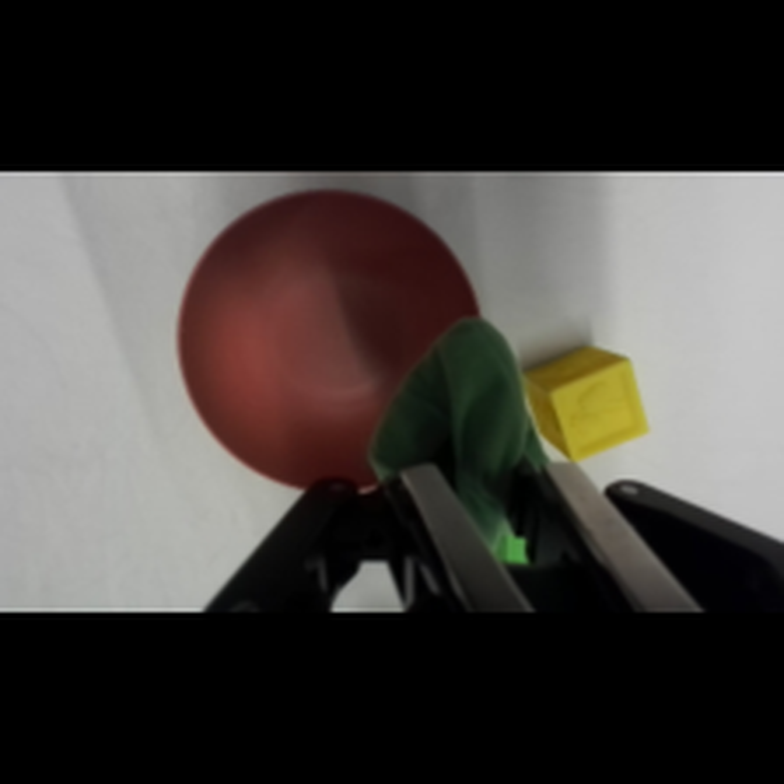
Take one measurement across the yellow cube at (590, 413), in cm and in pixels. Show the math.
Real size ~ 7.1 cm
Opposite edges: (570, 352), (602, 448)
Apparent size = sqrt((602 - 570)**2 + (448 - 352)**2) = 101 px
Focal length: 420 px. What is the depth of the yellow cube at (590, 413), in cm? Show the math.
Depth = focal length * real size / apparent size = 420 * 7.1 / 101 = 29.5 cm
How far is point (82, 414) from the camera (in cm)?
30.2
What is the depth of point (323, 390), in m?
0.305
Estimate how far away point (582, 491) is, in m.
0.100
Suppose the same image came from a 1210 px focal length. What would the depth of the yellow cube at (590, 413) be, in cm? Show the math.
Depth = focal length * real size / apparent size = 1210 * 7.1 / 101 = 85.1 cm
